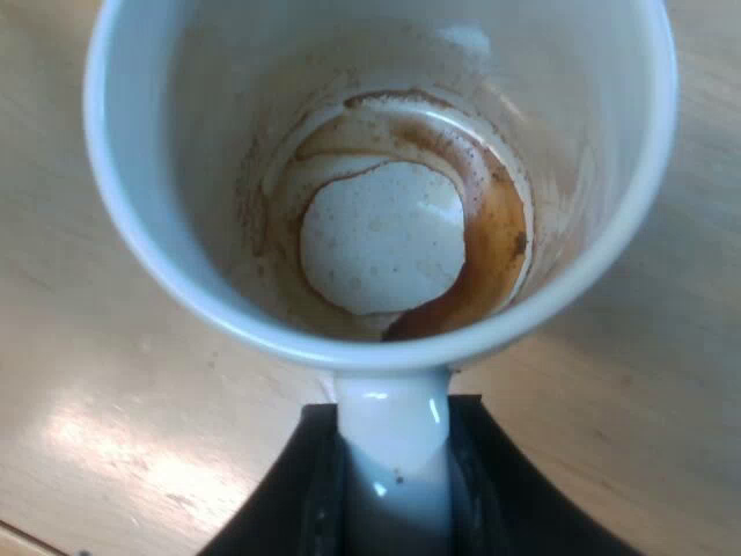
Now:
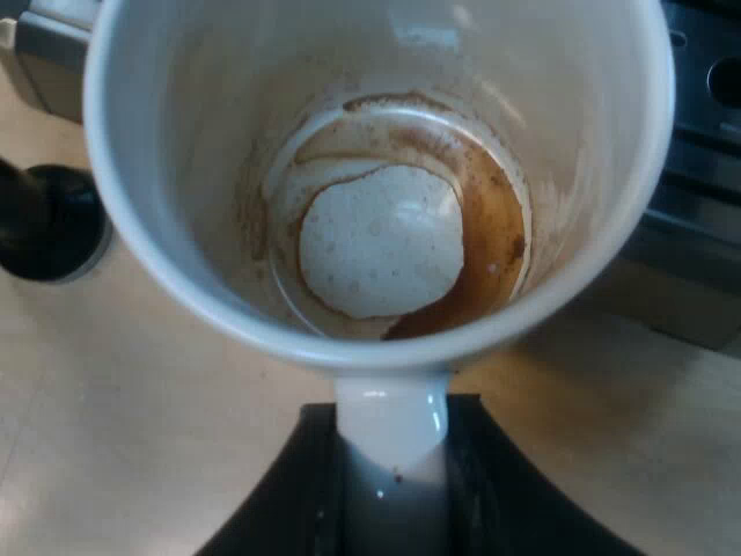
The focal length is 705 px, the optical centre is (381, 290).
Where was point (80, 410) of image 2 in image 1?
[51, 94]
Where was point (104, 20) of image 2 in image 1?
moved
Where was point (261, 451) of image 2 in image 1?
hidden
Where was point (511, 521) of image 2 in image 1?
on the gripper
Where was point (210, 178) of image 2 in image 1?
moved
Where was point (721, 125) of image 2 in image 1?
out of view
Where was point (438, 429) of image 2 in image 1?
moved
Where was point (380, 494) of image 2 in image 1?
moved
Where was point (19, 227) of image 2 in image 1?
out of view
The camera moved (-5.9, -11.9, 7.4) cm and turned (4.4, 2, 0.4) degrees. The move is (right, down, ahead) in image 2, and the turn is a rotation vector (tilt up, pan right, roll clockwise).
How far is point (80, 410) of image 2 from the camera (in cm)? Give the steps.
In image 1: (51, 94)
Lens distortion: small
Without the rotation = (51, 94) rotated by (-4.4, -2, -0.4) degrees = (26, 151)
Disparity in y = 151 − 410 = -259 px
Pixels from centre = 151 − 290 = -139 px
Depth = (focal length × move down − pixels from centre × move ahead) / disparity = (705 × (-11.9) − (-139) × 7.4) / (-259) = (-8389.5 − (-1028.6)) / (-259) = -7360.9 / (-259) = 28.4 cm
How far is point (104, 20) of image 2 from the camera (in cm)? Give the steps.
In image 1: it moved, so can't triangulate
Depth ≈ 10.2 cm
